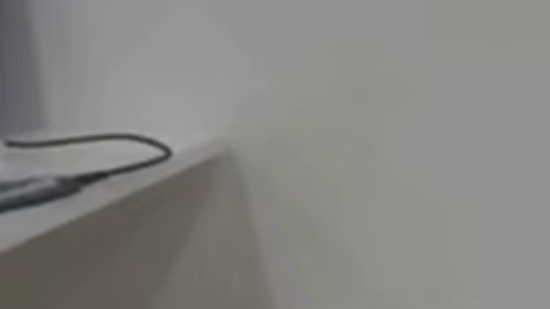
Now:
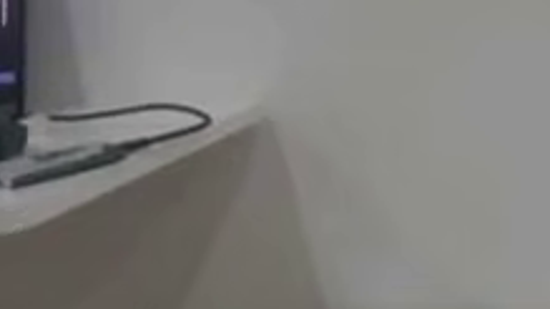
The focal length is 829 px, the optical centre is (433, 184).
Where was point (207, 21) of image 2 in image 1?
[173, 50]
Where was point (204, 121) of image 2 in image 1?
[164, 154]
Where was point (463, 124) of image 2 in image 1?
[426, 163]
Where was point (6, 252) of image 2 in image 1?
out of view
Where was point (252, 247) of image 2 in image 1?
[210, 278]
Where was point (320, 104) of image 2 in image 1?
[284, 137]
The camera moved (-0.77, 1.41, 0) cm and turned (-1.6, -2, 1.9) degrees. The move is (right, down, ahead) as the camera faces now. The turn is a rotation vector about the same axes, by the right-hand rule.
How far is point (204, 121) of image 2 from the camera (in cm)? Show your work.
Match in image 1: (164, 154)
Lens distortion: small
Corrected for the turn = (164, 154) rotated by (1.6, 2, -1.9) degrees = (194, 140)
Disparity in y = 140 − 121 = 19 px
Pixels from centre = 140 − 184 = -44 px
Depth = (focal length × move down − pixels from centre × move ahead) / disparity = (829 × 1.41 − (-44) × 0) / 19 = (1168.89 − 0) / 19 = 1168.89 / 19 = 61.5 cm
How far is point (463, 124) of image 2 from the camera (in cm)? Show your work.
Match in image 1: (426, 163)
Lens distortion: small
Corrected for the turn = (426, 163) rotated by (1.6, 2, -1.9) degrees = (454, 140)
Disparity in y = 140 − 124 = 16 px
Pixels from centre = 140 − 184 = -44 px
Depth = (focal length × move down − pixels from centre × move ahead) / disparity = (829 × 1.41 − (-44) × 0) / 16 = (1168.89 − 0) / 16 = 1168.89 / 16 = 73.1 cm
